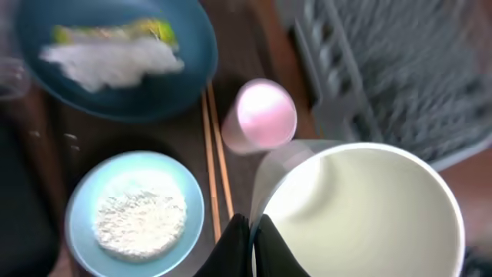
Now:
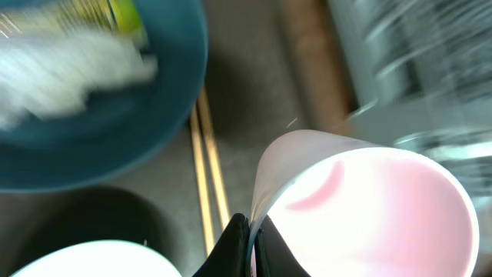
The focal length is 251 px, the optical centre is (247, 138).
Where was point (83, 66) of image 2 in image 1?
[142, 58]
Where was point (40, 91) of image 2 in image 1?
[116, 71]
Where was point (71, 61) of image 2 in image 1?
[136, 54]
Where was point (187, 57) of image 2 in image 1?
[203, 59]
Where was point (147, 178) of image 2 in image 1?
[172, 135]
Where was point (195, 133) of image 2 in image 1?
[205, 109]
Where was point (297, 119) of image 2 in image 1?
hidden
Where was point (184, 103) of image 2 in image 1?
[202, 83]
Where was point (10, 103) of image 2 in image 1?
[98, 75]
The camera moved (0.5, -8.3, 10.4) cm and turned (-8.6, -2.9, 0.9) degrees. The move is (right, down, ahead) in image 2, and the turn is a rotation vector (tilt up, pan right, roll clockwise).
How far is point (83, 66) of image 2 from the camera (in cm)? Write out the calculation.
Match in image 1: (142, 58)
Lens distortion: small
Without the rotation = (142, 58) rotated by (8.6, 2.9, -0.9) degrees = (149, 18)
Disparity in x = 149 − 83 = 66 px
Pixels from centre = 149 − 247 = -98 px
Depth = (focal length × move right − pixels from centre × move ahead) / disparity = (251 × 0.5 − (-98) × 10.4) / 66 = (125.5 − (-1019.2)) / 66 = 1144.7 / 66 = 17.3 cm
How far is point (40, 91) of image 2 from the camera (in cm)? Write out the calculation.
Match in image 1: (116, 71)
Lens distortion: small
Without the rotation = (116, 71) rotated by (8.6, 2.9, -0.9) degrees = (124, 33)
Disparity in x = 124 − 40 = 84 px
Pixels from centre = 124 − 247 = -123 px
Depth = (focal length × move right − pixels from centre × move ahead) / disparity = (251 × 0.5 − (-123) × 10.4) / 84 = (125.5 − (-1279.2)) / 84 = 1404.7 / 84 = 16.7 cm
